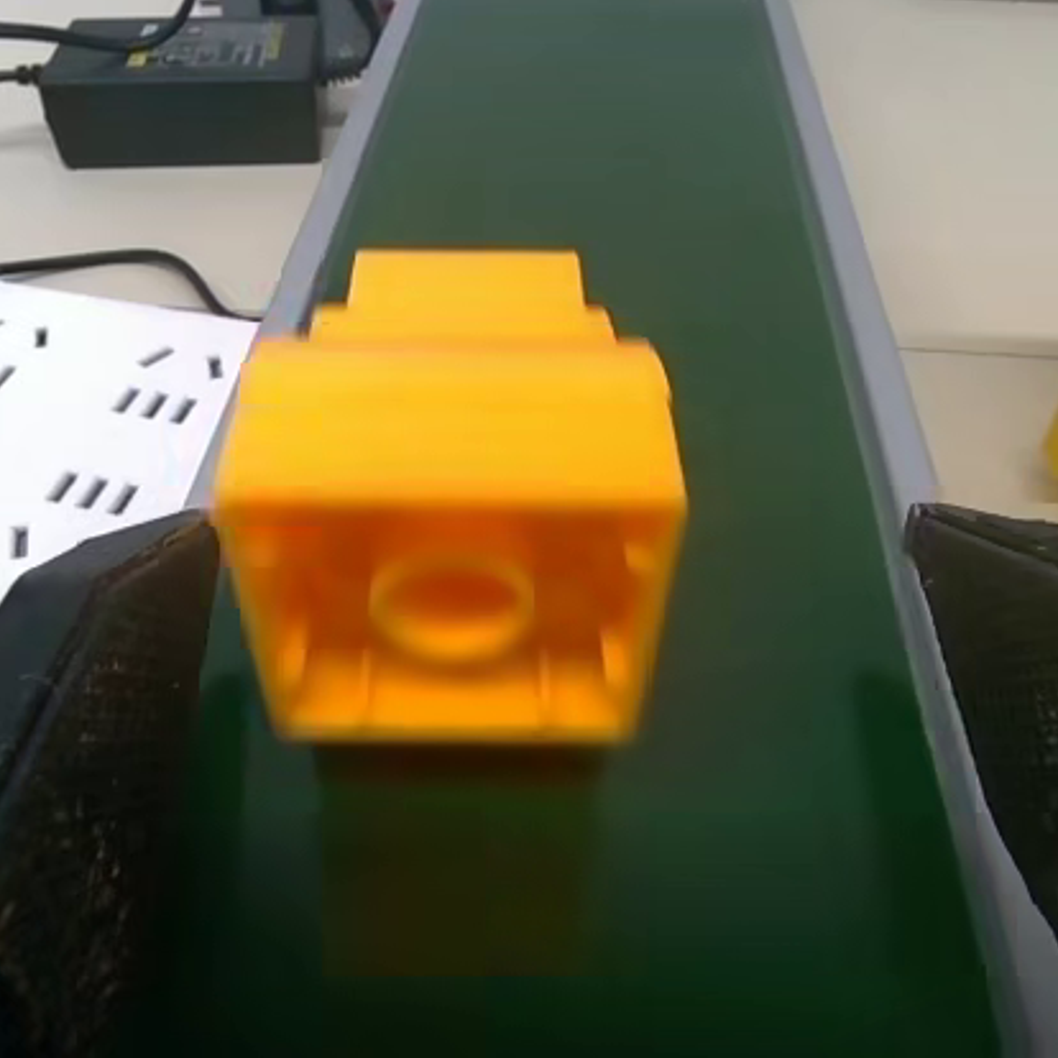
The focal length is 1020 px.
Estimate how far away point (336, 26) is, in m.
0.37
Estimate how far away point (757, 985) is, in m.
0.09
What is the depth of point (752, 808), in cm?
9.8
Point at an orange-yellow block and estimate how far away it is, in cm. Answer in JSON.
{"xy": [448, 494], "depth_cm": 8.2}
